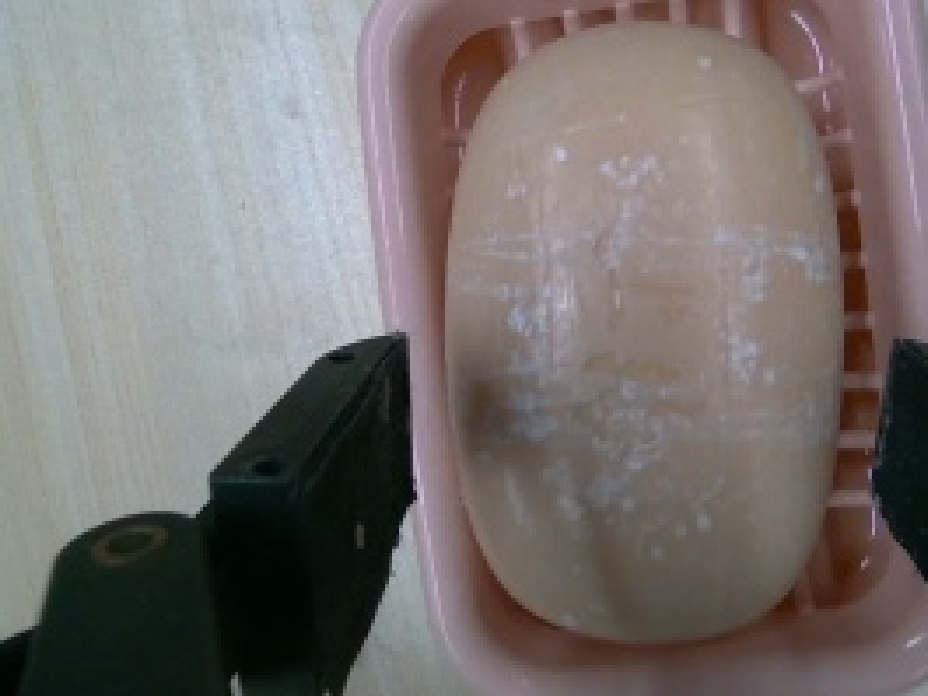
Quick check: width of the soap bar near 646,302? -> 5.6 cm
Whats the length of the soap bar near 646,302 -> 8.8 cm
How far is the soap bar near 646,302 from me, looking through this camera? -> 10.2 cm
